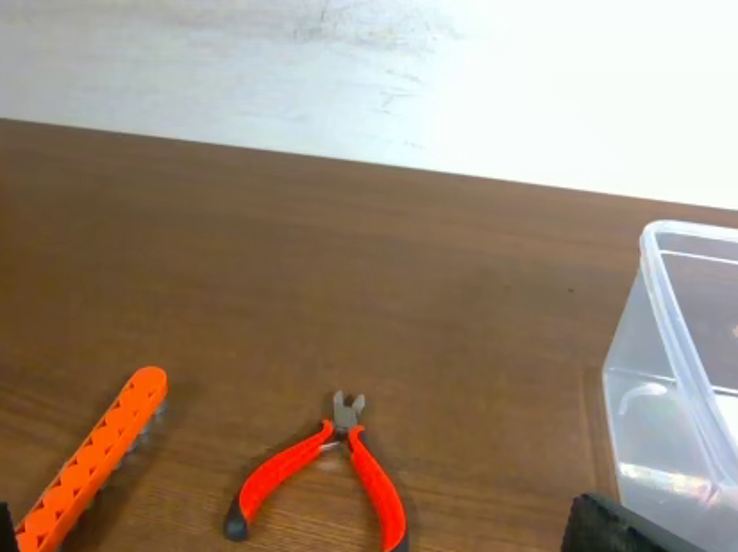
**Question:** Which way should the container at <735, 359> slide to reach the farther side edge of the photo, left or right?
[A] right
[B] left
**Answer:** [B] left

**Question:** To drag the container at <735, 359> away from the centre of the photo, which way should it be pulled, left or right?
[A] right
[B] left
**Answer:** [A] right

